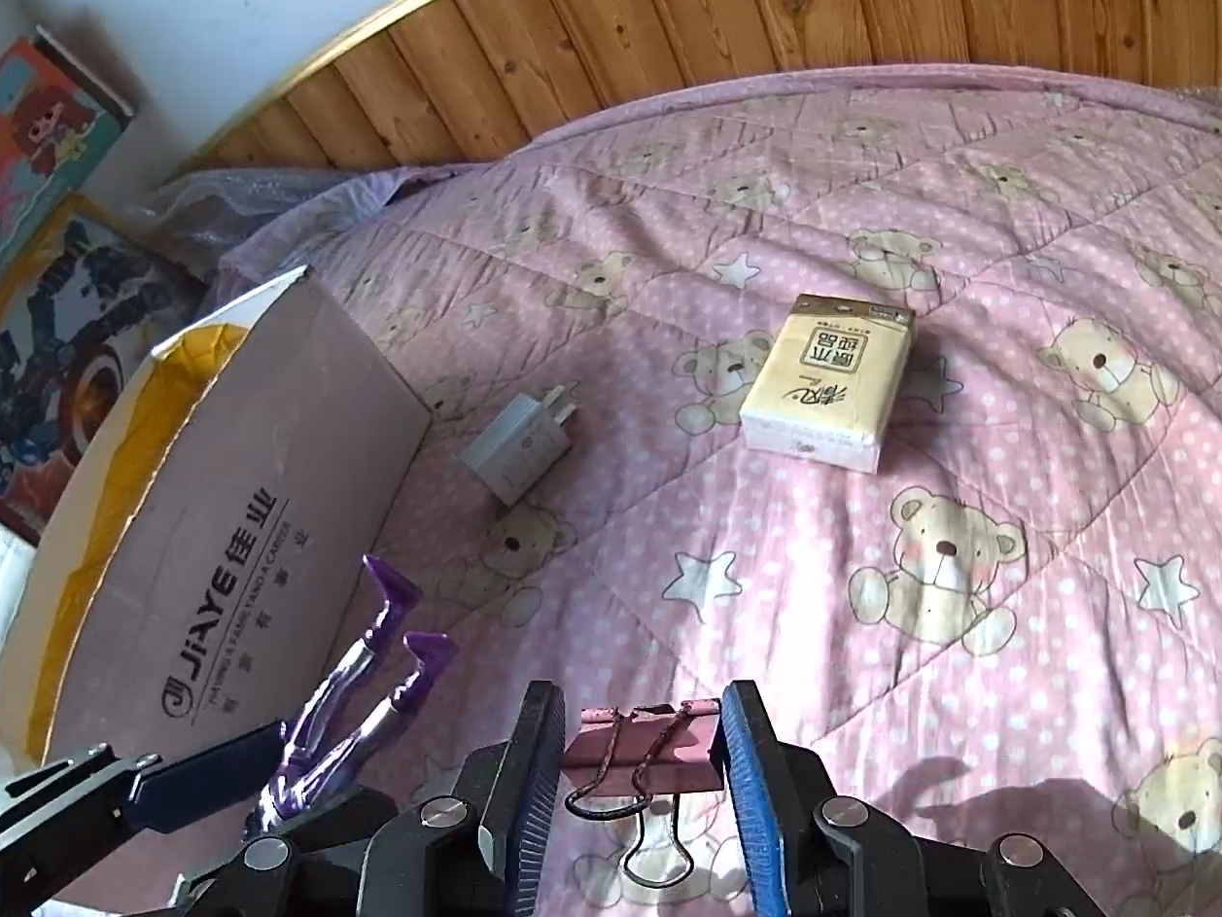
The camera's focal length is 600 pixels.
how far the pink quilt at [1148, 476] from the white charger at [516, 449] 26.4 cm
I need to know which is nearer the camera, the white charger at [516, 449] or the pink quilt at [1148, 476]. the pink quilt
Does the white charger at [516, 449] fit in 6.3 cm of space side to side? yes
